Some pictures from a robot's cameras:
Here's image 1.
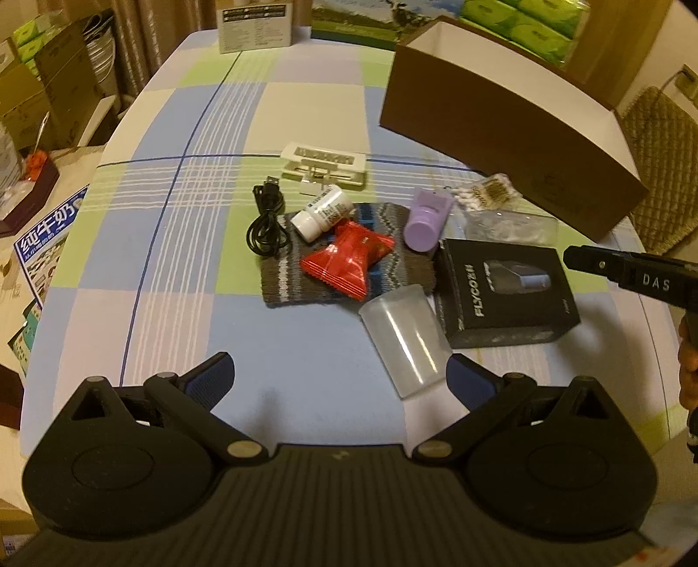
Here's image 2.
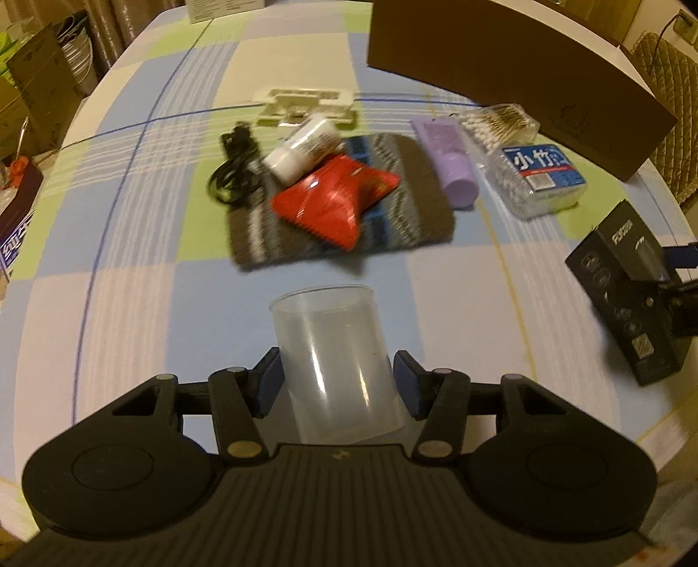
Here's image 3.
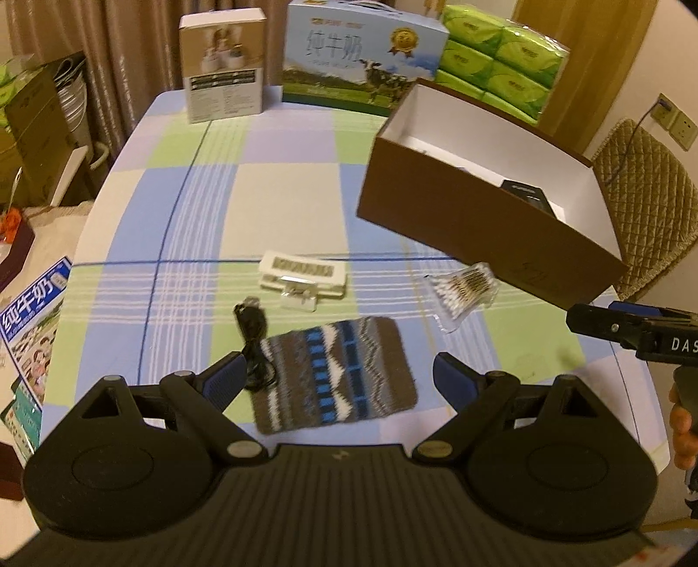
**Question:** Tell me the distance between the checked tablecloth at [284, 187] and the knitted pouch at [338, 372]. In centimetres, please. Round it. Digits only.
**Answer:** 26

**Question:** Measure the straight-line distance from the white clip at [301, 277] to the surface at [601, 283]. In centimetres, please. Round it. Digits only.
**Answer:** 36

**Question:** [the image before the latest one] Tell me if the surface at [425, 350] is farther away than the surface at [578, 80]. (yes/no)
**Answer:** no

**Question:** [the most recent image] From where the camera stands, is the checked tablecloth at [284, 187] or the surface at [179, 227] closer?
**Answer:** surface at [179, 227]

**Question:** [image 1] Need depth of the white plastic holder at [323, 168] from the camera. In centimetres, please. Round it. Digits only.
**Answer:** 30

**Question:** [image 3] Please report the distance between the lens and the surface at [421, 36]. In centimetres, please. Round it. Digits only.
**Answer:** 42

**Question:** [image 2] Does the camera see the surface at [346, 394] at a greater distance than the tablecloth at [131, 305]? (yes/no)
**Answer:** no

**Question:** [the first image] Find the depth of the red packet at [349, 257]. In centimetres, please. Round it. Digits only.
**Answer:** 23

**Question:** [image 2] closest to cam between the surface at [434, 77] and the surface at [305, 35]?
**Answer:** surface at [434, 77]

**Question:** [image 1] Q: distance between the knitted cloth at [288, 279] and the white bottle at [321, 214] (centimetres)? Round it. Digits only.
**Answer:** 6

